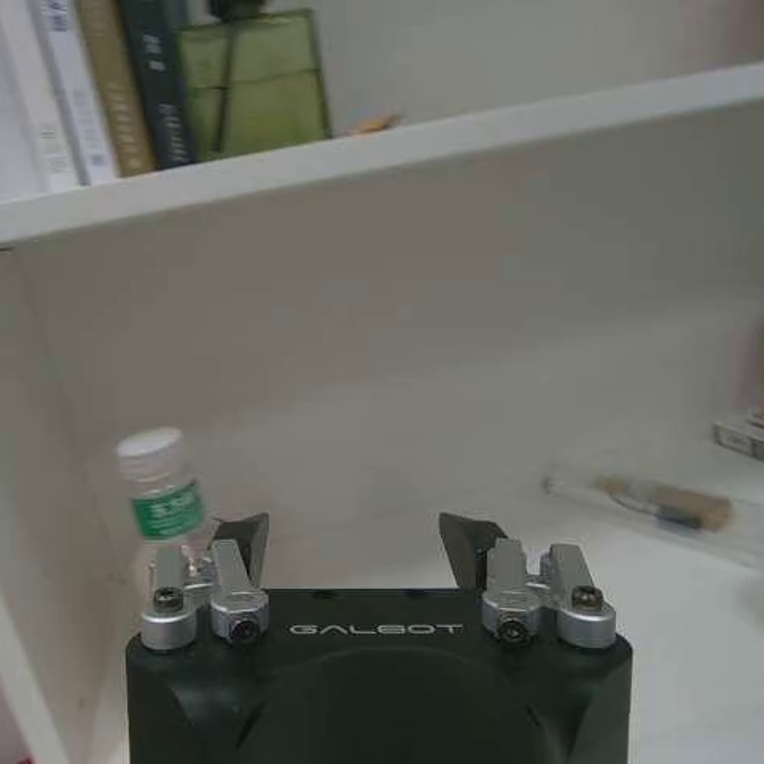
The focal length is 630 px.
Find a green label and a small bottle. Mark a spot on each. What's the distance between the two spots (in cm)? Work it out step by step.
Green label: at (167, 516), depth ~ 36.5 cm
Small bottle: at (153, 462), depth ~ 35.8 cm
Difference in the image plane ~ 3.3 cm
Depth difference = 36.5 - 35.8 = 0.7 cm
Total distance = sqrt(difference in the image plane**2 + depth difference**2) = sqrt(3.3**2 + 0.7**2) = 3.4 cm
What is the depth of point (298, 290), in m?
0.566
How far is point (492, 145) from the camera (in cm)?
32.6
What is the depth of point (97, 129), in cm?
33.6
